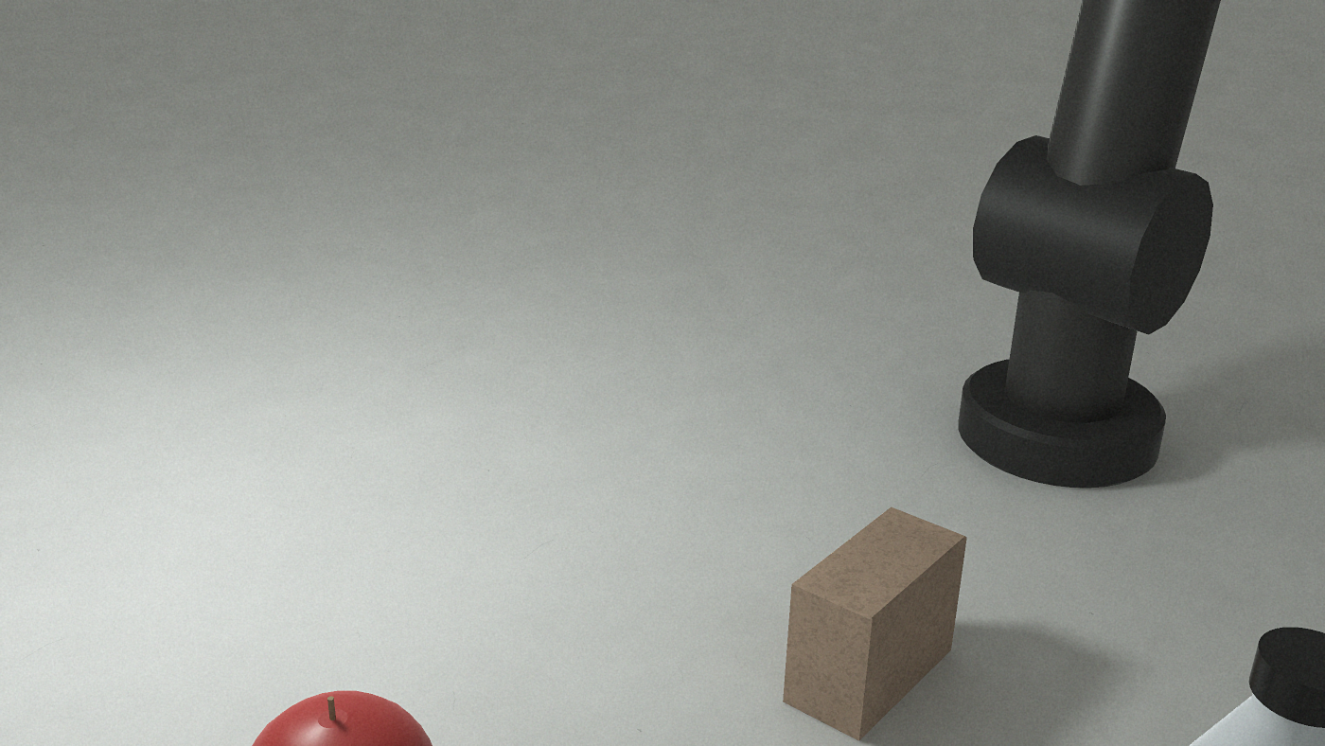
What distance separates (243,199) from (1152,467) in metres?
0.91

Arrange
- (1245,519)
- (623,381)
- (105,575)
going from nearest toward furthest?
(105,575) < (1245,519) < (623,381)

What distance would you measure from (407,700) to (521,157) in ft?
3.06

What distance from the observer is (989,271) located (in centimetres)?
87.2

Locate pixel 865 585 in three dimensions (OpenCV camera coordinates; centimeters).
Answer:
(9.6, 10.1, 63.5)

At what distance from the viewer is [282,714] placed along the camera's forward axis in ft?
1.80

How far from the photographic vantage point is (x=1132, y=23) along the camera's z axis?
78.2cm

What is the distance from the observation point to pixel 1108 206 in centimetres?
80.0

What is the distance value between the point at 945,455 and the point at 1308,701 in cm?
52.3

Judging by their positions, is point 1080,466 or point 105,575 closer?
point 105,575

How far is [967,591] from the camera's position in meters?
0.76

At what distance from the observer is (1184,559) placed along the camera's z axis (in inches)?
31.14

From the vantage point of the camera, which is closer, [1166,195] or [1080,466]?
[1166,195]

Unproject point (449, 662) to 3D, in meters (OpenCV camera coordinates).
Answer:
(-0.110, 0.149, 0.690)

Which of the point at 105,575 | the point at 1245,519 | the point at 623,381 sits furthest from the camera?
the point at 623,381

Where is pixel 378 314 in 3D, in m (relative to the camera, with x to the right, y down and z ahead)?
(-0.233, -0.048, 1.095)

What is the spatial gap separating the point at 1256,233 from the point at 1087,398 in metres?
0.58

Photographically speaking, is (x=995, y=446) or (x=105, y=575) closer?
(x=105, y=575)

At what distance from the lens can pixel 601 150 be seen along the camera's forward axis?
60.39 inches

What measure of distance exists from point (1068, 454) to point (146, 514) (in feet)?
1.89

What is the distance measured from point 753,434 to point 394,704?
0.41m

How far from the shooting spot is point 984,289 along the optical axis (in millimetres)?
1173

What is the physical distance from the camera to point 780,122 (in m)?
1.66
